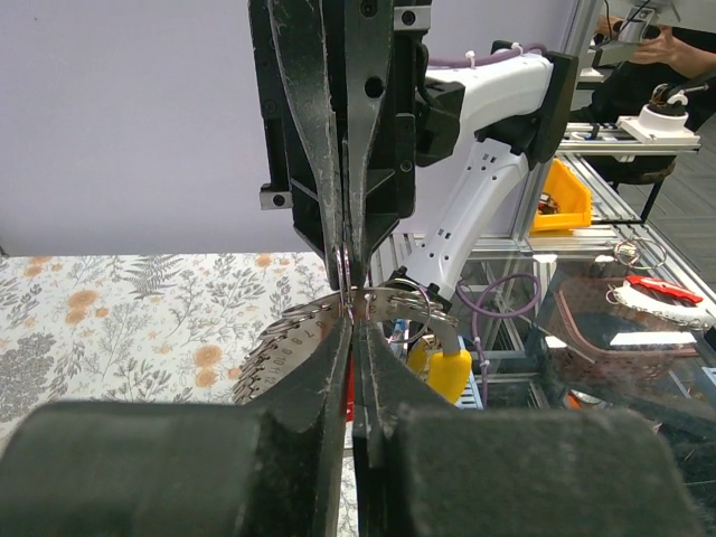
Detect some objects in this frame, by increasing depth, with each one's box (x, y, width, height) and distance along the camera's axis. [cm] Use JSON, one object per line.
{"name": "brown plastic basket", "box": [546, 277, 150, 108], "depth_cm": 63.2}
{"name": "red folding knife", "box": [626, 275, 78, 29], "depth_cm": 74.5}
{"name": "yellow plastic bin", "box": [531, 159, 61, 74], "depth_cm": 90.3}

